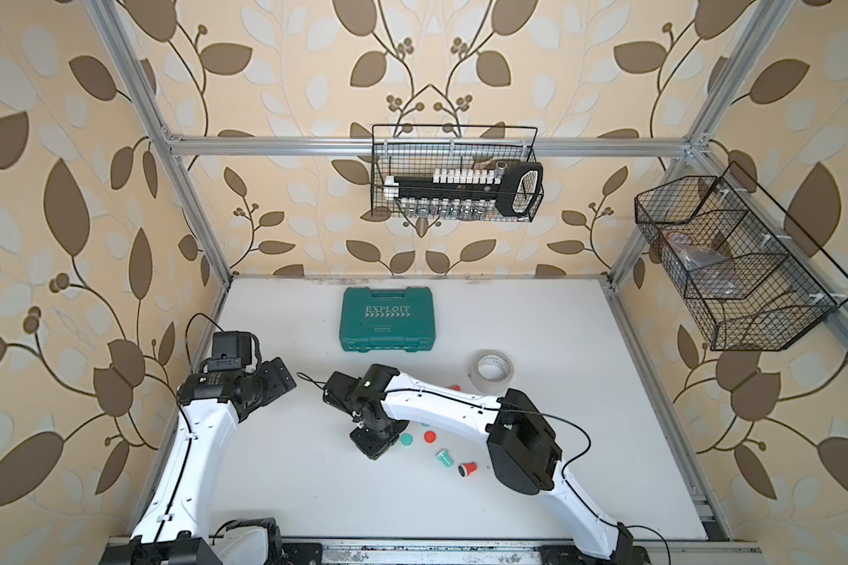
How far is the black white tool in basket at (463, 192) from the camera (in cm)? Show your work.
Actual span ≈ 10.5 cm
Opposite edges: (463, 168), (463, 216)
Span in pixels = 216 − 168 = 48 px
Focal length ≈ 410 px
Depth = focal length × actual span / span in pixels = 410 × 10.5 / 48 = 89.7 cm
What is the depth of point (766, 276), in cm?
71.6
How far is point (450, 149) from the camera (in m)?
0.919
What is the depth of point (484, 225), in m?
1.137
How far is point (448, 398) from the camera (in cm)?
59.5
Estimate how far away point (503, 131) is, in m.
0.922
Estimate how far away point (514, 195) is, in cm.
86.0
